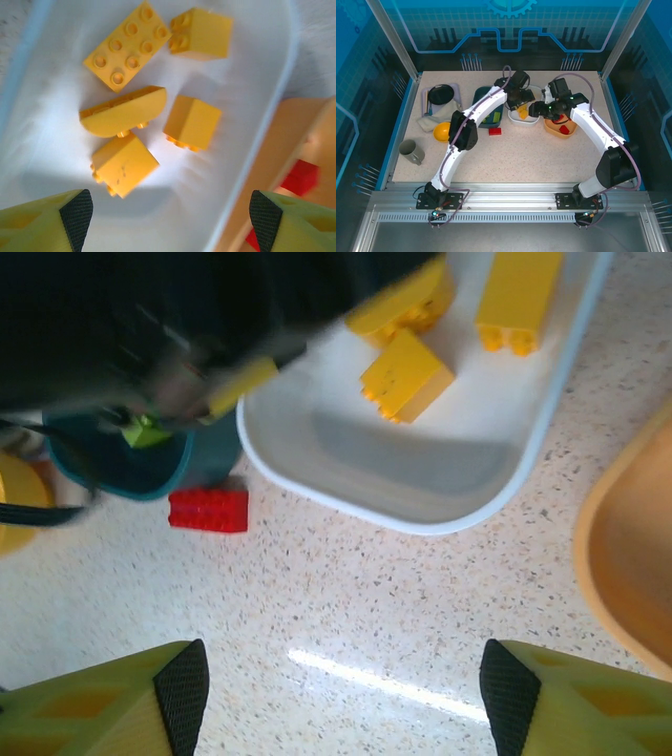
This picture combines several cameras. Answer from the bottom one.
How far off is the dark teal tray at pixel (126, 467) from the red lego at pixel (209, 510)?
1. 5.8 centimetres
2. 31.8 centimetres
3. 18.0 centimetres
4. 10.2 centimetres
Answer: 4.
Confirm or deny: the red lego at pixel (209, 510) is wider than 5 centimetres.
1. No
2. Yes
Answer: 1.
Please tell me the depth of the white tray at pixel (420, 520) as seen from the camera.
1. 19.6 centimetres
2. 9.4 centimetres
3. 2.2 centimetres
4. 4.5 centimetres
Answer: 1.
